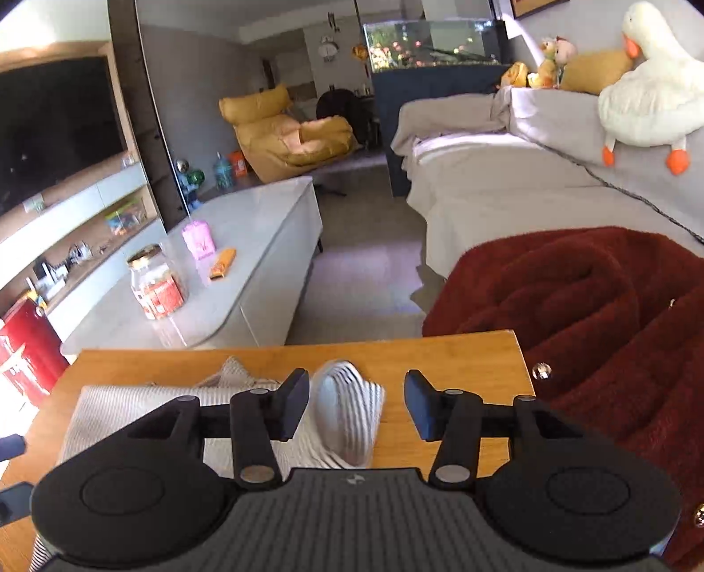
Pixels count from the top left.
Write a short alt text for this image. Black gripper fingers in front of a striped cloth on a wooden surface in a living room.
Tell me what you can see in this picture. I see a living room with a covered sofa, a yellow armchair, an aquarium and a long low table, and nearer to me a wooden surface with striped fabric beside a dark red piece of fabric with metal snaps.
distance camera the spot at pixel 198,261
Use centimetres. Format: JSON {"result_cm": 88}
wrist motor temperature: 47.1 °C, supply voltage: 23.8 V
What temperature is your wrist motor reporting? 47.1 °C
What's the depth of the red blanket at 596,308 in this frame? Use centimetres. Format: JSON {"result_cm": 30}
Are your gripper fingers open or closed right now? They look open.
